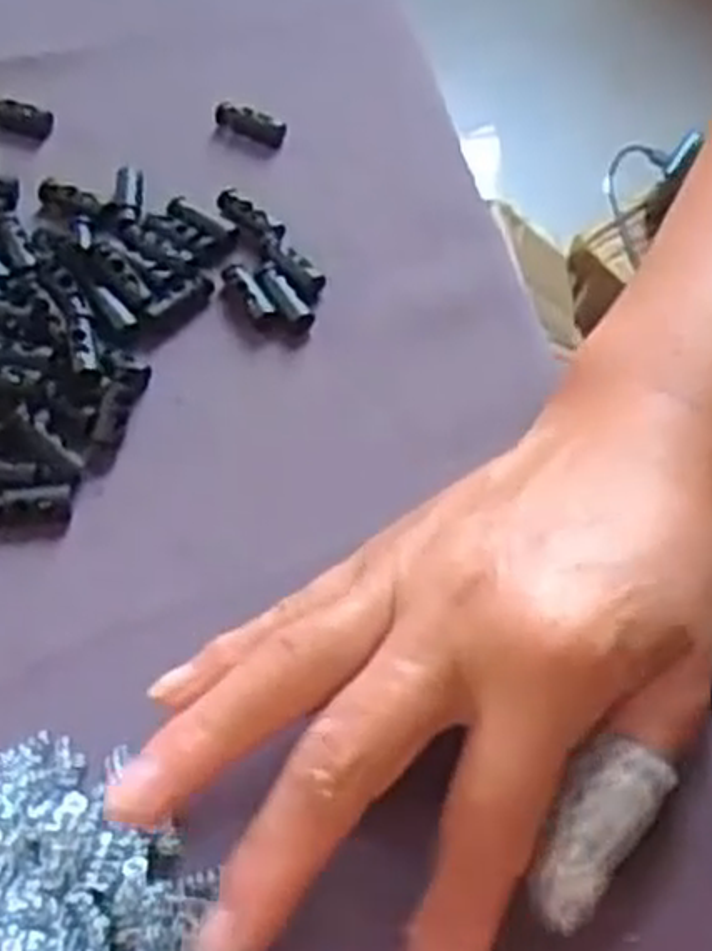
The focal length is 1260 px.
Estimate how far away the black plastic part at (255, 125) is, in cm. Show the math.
Edges: (214, 110), (285, 138)
Real size ≈ 2.7 cm
Size in pixels = √((285 − 214)² + (138 − 110)²) = 76 px
Depth = focal length × real size ÷ size in pixels = 1260 × 2.7 ÷ 76 = 44.8 cm
